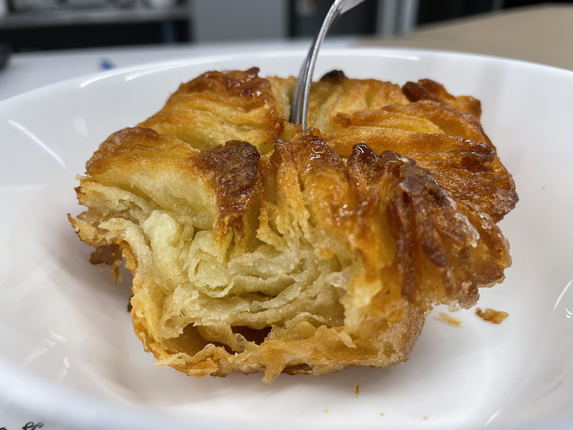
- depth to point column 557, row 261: 0.179 m.
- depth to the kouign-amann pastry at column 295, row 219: 0.142 m.
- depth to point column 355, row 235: 0.136 m.
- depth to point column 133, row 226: 0.161 m.
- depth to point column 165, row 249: 0.154 m.
